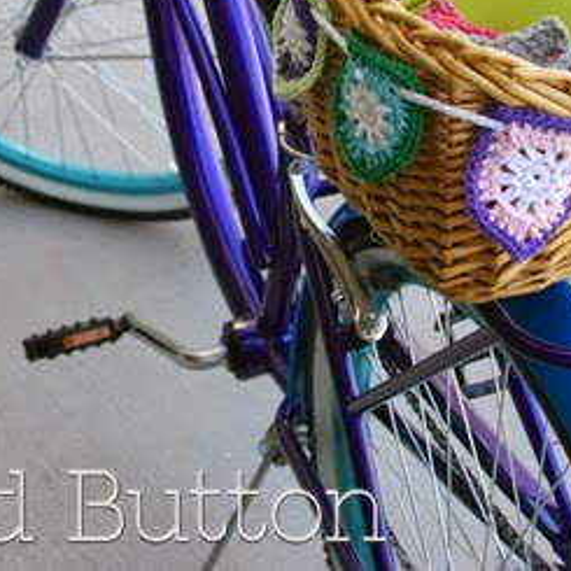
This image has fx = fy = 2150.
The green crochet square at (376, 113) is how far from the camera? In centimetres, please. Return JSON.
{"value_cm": 134}
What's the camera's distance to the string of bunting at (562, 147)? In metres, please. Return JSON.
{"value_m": 1.27}
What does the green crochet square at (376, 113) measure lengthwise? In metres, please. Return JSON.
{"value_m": 0.09}
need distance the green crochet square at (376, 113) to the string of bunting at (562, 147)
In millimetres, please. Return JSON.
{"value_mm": 130}
